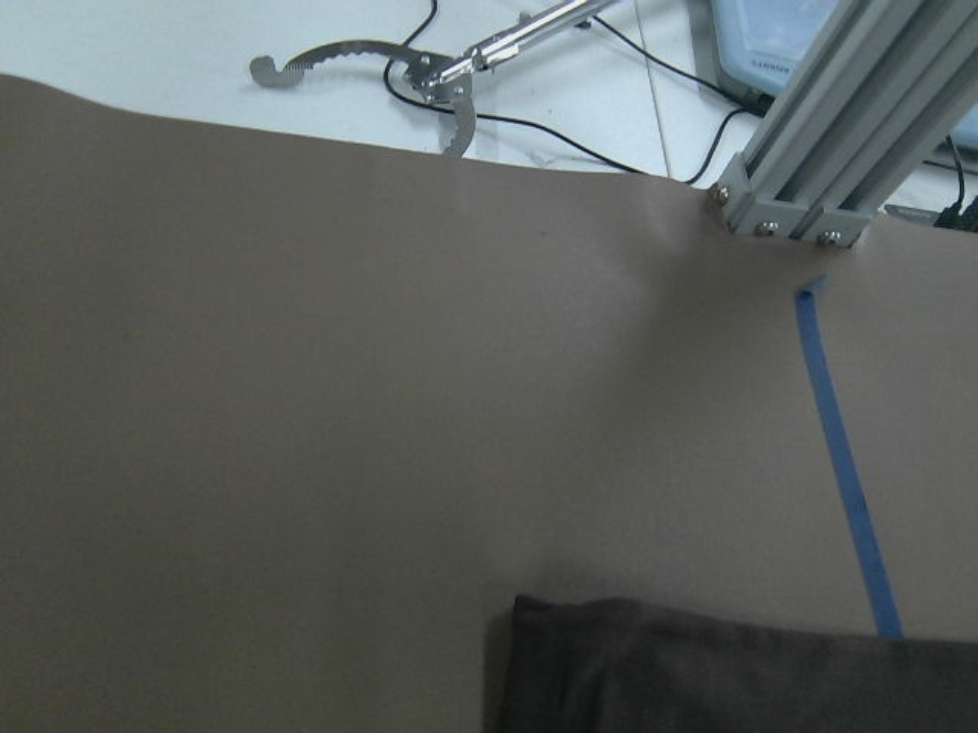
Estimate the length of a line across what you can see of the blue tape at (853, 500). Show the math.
True size ≈ 15.5 cm
Edge pixels: (807, 286), (885, 636)
Size in the image = √((885 - 807)² + (636 - 286)²) = 359 px
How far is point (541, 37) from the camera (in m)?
0.524
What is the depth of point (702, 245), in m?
0.333
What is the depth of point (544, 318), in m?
0.296
